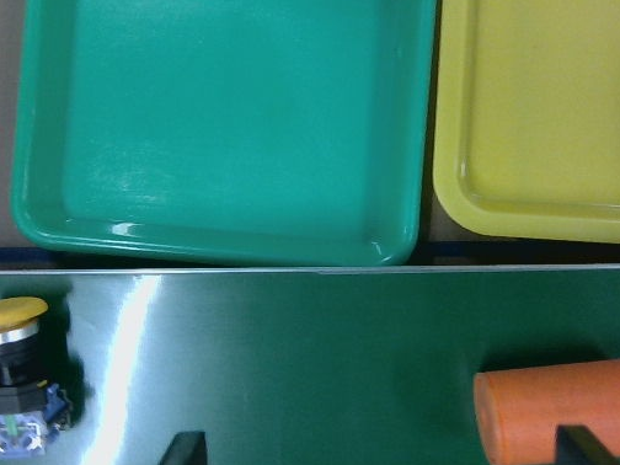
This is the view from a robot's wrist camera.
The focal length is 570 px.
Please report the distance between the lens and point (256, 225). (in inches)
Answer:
14.7in
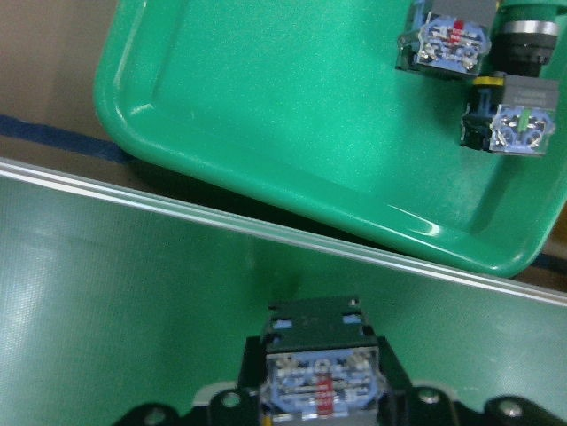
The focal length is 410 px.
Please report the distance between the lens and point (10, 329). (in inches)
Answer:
6.2in
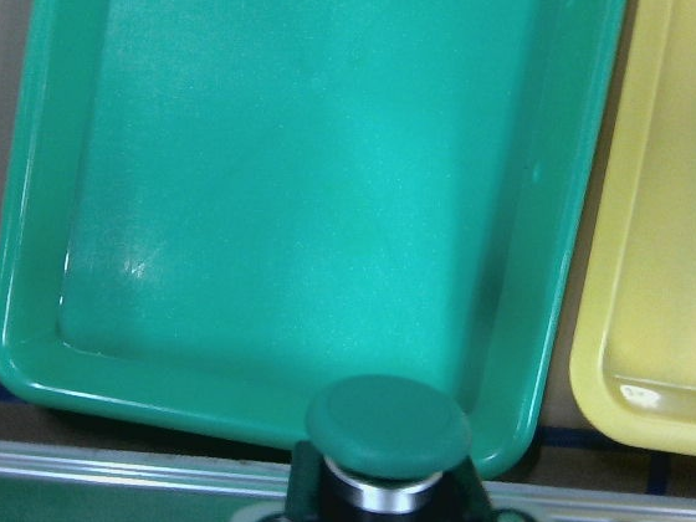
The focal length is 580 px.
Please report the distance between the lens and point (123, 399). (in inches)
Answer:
10.1in
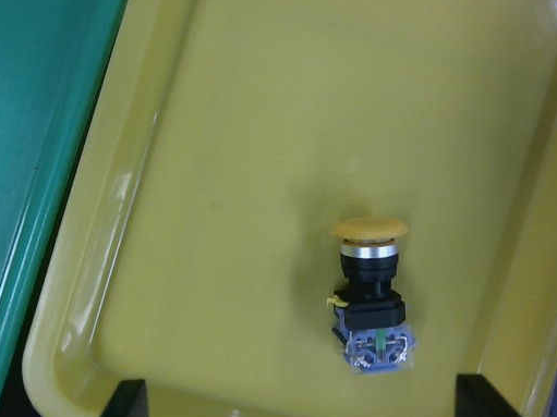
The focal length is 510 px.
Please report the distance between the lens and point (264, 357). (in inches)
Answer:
10.9in
